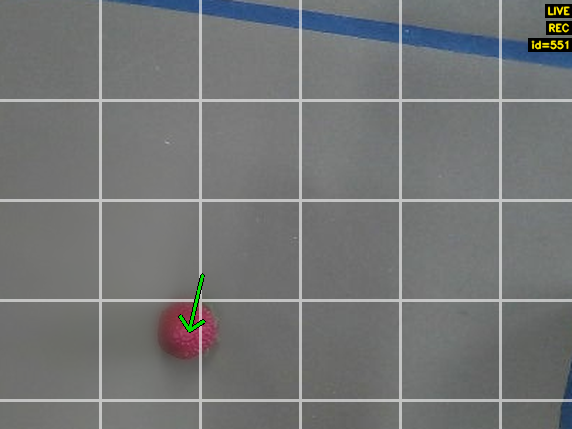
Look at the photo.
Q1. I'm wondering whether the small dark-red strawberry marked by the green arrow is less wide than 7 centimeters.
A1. yes

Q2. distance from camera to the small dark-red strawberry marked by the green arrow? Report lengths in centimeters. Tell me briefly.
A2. 34.0 centimeters.

